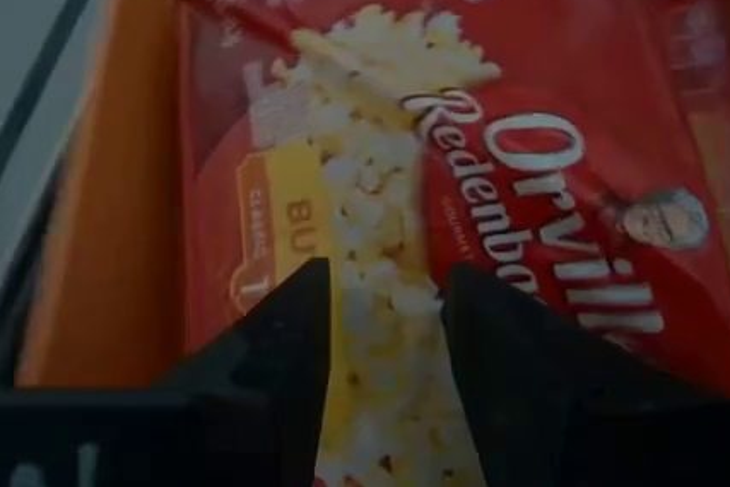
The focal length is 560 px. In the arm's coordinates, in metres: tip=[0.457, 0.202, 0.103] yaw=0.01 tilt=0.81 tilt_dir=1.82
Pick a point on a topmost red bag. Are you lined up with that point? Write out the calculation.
Topmost red bag: at (479, 204)
Going straight down, the gripper lands at: (397, 288)
Gap right in the picture ≈ 0.017 m
Gap up in the picture ≈ 0.015 m
Picture right, in the arm's axes = (cos(yaw), sin(yaw)) = (cos(0.01), sin(0.01)) = (1.000, 0.010)
Picture up, in the arm's axes = (-sin(yaw), cos(yaw)) = (-0.010, 1.000)
Move = gap right × picture right + gap up × picture up = 0.017 × (1.000, 0.010) + 0.015 × (-0.010, 1.000) = (0.017, 0.015) m
Goal = tip + move = (0.457, 0.202) + (0.017, 0.015) = (0.474, 0.217) m
Length of the move = √(0.017² + 0.015²) = 0.023 m
Lined up (within 0.02 m)? 0.023 ≥ 0.02, so no
